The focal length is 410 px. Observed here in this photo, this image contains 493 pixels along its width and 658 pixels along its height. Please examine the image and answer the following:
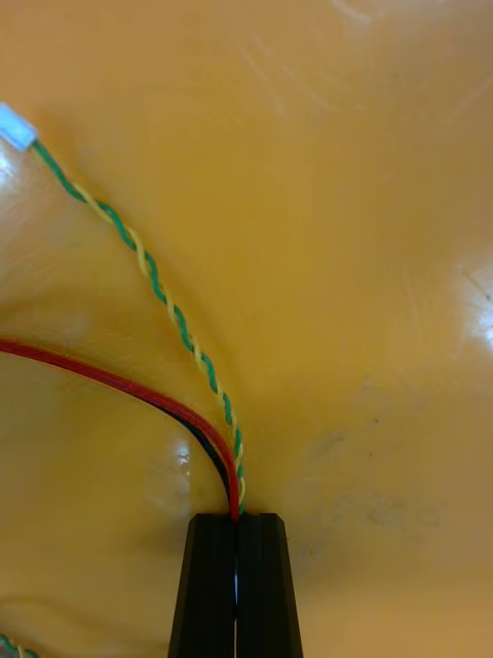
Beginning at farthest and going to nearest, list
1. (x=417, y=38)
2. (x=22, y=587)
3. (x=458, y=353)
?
(x=22, y=587) > (x=458, y=353) > (x=417, y=38)

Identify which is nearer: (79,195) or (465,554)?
(79,195)

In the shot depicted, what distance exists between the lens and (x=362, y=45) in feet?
0.198

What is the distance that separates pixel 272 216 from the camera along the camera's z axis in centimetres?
7.0

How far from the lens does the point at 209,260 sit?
0.238 feet

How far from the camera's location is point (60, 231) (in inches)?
2.73

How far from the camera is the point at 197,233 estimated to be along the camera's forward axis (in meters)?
0.071

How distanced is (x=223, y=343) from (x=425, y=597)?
0.103 meters

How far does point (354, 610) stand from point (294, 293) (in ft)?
0.334

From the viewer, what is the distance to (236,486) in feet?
0.308

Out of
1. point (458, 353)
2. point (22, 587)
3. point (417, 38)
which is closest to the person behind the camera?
point (417, 38)

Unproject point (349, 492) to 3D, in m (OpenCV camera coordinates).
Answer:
(0.027, 0.040, 0.098)

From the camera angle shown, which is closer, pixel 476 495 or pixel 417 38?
pixel 417 38

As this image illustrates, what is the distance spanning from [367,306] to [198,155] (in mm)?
41

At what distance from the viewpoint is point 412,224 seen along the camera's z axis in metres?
0.072

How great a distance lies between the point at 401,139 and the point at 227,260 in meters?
0.035

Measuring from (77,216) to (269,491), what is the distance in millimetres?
73

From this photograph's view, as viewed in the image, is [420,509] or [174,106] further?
[420,509]

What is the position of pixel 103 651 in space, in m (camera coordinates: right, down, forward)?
(-0.040, 0.097, 0.120)

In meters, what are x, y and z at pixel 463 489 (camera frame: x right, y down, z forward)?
(0.056, 0.040, 0.100)

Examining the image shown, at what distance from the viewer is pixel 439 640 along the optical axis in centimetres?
12.7

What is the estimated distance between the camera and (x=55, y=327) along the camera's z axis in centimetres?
7.6
